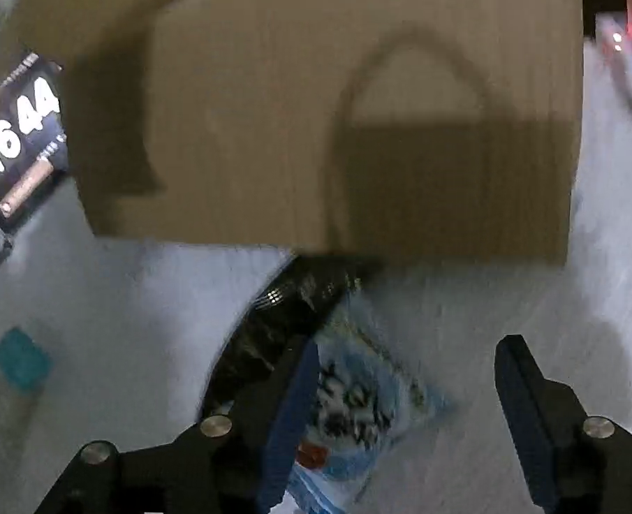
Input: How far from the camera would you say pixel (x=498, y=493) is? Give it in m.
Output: around 0.119 m
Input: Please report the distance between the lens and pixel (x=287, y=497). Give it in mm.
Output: around 148 mm
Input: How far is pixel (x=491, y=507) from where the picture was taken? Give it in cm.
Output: around 11.7 cm
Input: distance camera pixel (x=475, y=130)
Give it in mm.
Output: around 125 mm
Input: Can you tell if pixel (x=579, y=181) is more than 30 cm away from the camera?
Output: no
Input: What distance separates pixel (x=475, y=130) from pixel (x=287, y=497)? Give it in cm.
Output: around 14.9 cm
